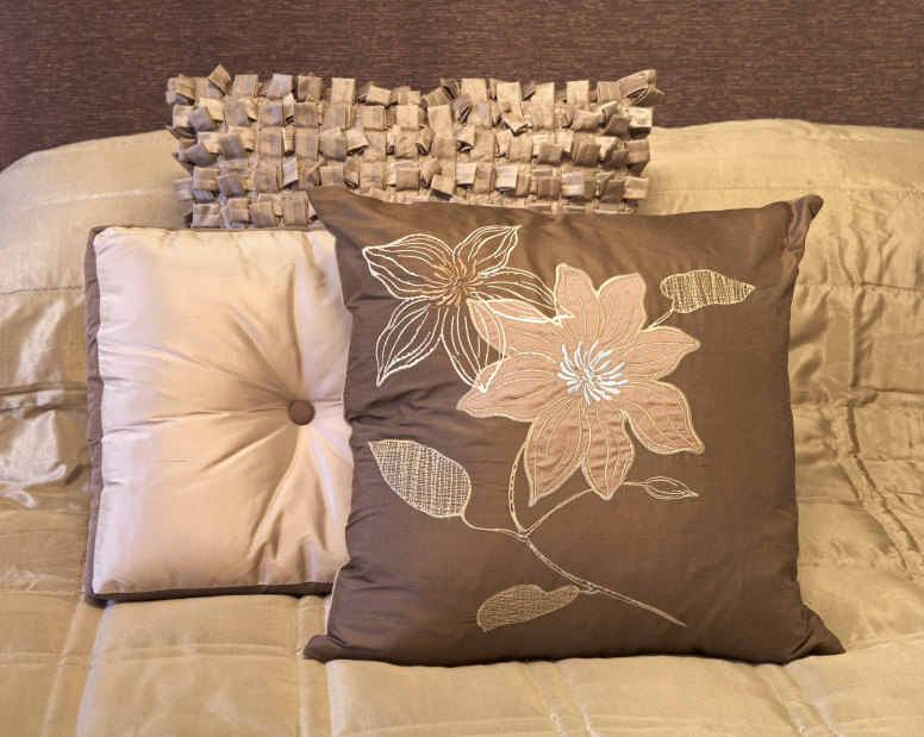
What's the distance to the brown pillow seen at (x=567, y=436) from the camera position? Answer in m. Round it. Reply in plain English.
The depth of the brown pillow seen at (x=567, y=436) is 1.1 metres.
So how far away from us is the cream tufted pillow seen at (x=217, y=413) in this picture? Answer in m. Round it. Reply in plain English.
Looking through the camera, the cream tufted pillow seen at (x=217, y=413) is about 1.3 metres away.
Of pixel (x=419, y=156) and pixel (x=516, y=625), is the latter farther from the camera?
nope
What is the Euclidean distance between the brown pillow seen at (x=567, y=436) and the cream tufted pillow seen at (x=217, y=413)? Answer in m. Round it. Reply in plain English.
The distance from the brown pillow seen at (x=567, y=436) to the cream tufted pillow seen at (x=217, y=413) is 0.4 metres.
